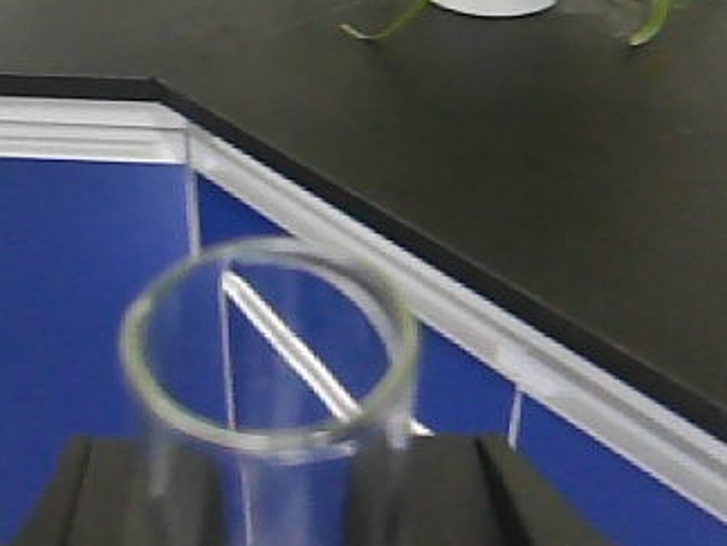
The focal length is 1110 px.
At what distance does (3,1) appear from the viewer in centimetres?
106.7

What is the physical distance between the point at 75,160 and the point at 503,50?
40.9 cm

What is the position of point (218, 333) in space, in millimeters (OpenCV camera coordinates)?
(-16, 7, 125)

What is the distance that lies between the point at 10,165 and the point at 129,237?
134mm

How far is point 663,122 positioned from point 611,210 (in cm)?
14.2

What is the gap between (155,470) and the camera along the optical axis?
3.80 inches

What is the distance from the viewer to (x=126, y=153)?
1.02m

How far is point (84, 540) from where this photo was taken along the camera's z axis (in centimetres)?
10.1

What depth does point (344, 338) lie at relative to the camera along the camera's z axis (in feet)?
0.37

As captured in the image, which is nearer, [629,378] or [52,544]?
[52,544]

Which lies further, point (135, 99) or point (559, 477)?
point (135, 99)

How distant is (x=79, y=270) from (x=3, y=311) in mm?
106

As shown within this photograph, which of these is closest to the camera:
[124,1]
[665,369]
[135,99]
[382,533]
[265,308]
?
[382,533]

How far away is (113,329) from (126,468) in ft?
3.52

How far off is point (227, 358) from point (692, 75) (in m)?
0.92

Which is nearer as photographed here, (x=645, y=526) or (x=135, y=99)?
(x=645, y=526)

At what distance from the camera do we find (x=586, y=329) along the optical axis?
69.4 cm

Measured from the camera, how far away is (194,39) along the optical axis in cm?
100.7

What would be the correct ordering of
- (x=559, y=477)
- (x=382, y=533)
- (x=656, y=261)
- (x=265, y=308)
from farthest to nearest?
(x=559, y=477)
(x=656, y=261)
(x=265, y=308)
(x=382, y=533)

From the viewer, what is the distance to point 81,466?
0.11 metres

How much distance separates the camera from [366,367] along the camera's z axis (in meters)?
0.11

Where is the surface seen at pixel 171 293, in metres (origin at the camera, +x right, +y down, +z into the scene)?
(-0.020, 0.002, 0.113)

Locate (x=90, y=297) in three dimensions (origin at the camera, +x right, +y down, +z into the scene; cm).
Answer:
(-28.1, 2.6, 113.0)
